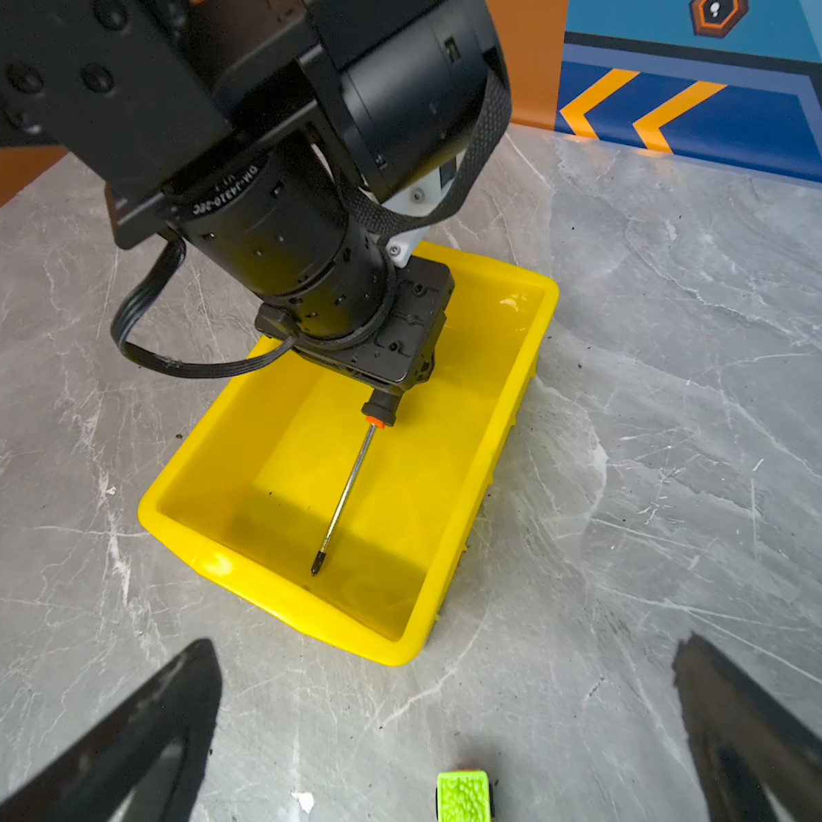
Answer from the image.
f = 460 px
> Tell me the sideways distance I'd have to cover to line up with the bin at <545, 299>. (Use can't see it if it's out of view.)
Right 6.9 centimeters.
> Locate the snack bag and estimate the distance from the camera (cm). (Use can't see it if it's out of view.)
can't see it
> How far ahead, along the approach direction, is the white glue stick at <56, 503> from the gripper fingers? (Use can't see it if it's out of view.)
can't see it
